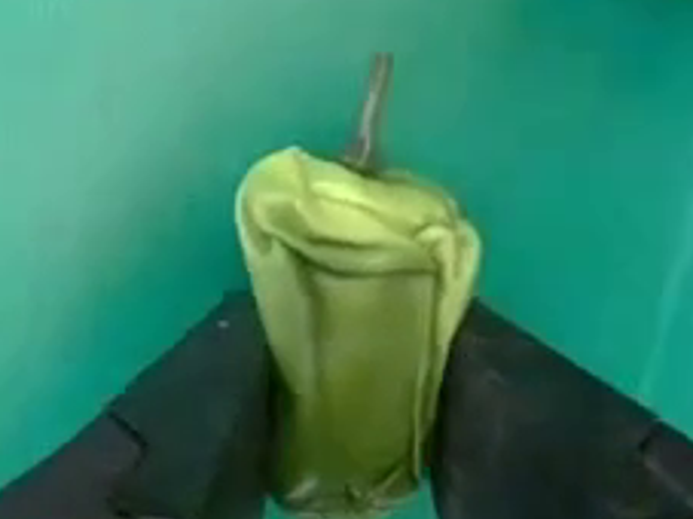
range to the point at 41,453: 12.5 centimeters
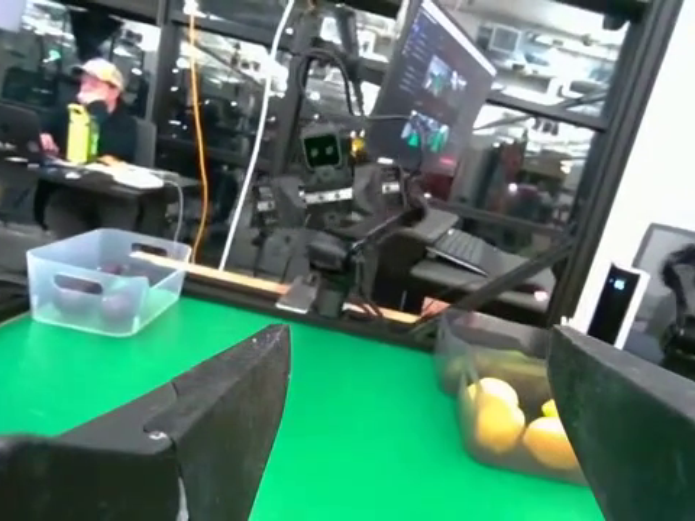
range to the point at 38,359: 50.5 centimeters
